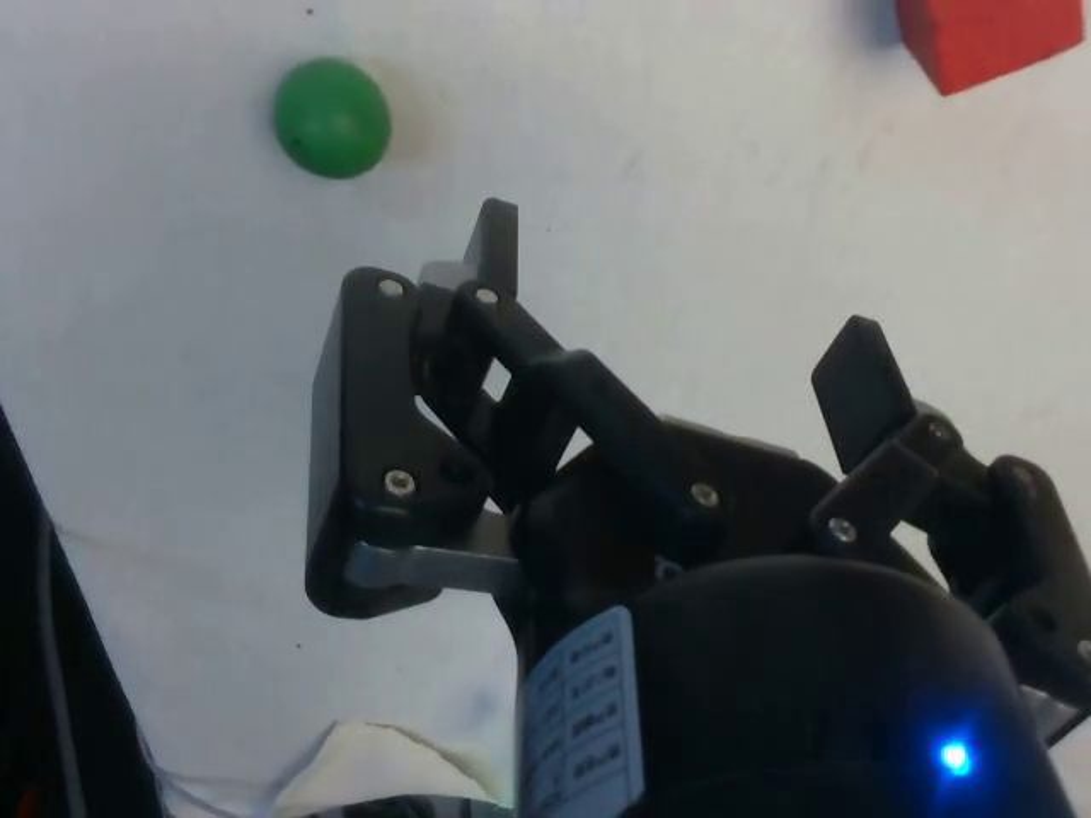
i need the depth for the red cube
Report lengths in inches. 14.0
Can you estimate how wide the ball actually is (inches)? 1.7
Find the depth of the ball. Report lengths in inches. 15.0
